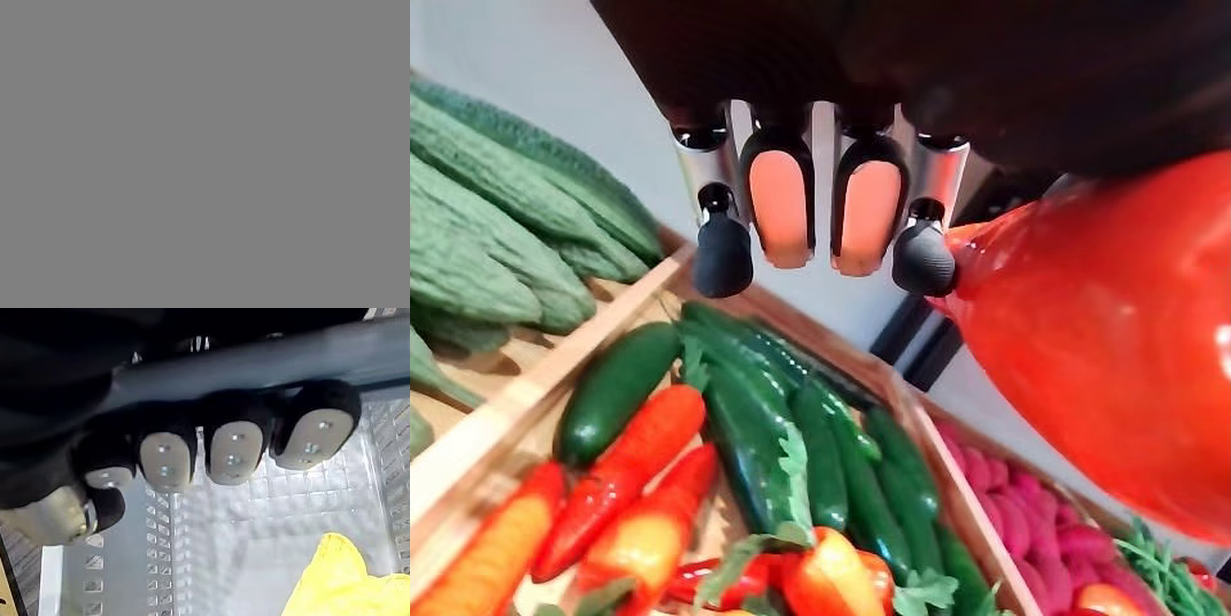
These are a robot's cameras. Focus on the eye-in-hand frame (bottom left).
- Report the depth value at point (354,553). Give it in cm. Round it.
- I'd estimate 31 centimeters.
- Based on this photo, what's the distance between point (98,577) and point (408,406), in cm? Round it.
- It's about 24 centimeters.
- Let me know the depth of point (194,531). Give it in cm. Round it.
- It's roughly 35 centimeters from the lens.
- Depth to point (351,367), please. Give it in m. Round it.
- I'd estimate 0.08 meters.
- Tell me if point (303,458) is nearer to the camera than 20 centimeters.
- yes
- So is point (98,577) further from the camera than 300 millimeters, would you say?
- no
